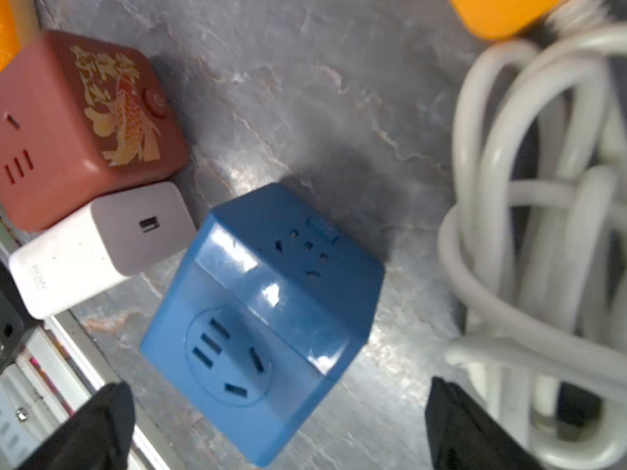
### If a flashlight at the white charger were aimed straight at the blue socket cube @ <256, 335>, which way across the photo would its beam point, right or left?
right

### Want the white charger closer to the image centre? Push it from which side, left or right?
left

